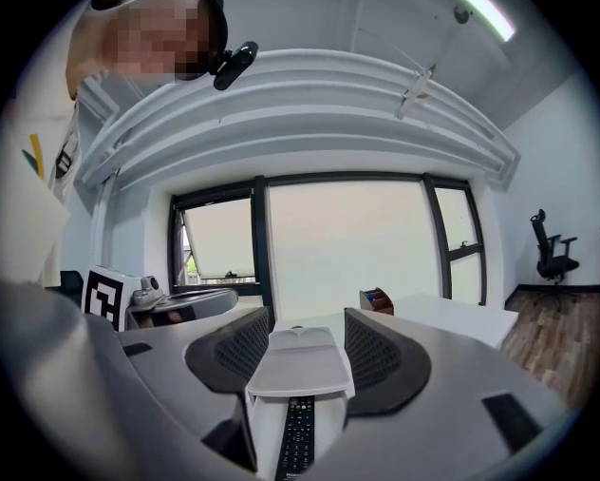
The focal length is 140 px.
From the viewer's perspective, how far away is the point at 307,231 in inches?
44.82

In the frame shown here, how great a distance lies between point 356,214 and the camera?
115.5 cm

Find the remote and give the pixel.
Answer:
(297, 440)

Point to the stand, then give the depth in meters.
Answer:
(299,363), 0.271 meters

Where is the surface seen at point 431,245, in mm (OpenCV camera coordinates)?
(1282, 53, 1103)

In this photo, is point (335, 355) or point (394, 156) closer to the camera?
point (335, 355)

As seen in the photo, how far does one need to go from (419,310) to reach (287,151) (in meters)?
1.181

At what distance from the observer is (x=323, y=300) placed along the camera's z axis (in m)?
1.064

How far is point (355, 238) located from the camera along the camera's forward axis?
1.129m

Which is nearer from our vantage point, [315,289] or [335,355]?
[335,355]

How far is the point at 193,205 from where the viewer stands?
3.687ft

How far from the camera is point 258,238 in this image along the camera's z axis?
105.2 centimetres

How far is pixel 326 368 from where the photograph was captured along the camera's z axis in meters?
0.245

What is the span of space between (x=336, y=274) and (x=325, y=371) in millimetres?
888

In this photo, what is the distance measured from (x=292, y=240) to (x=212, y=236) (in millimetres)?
787

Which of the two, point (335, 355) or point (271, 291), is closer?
point (335, 355)

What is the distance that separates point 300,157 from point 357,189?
58.8 centimetres

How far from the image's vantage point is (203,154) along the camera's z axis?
2.911ft

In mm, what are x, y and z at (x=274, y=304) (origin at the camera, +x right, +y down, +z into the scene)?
(-190, 483, 1020)
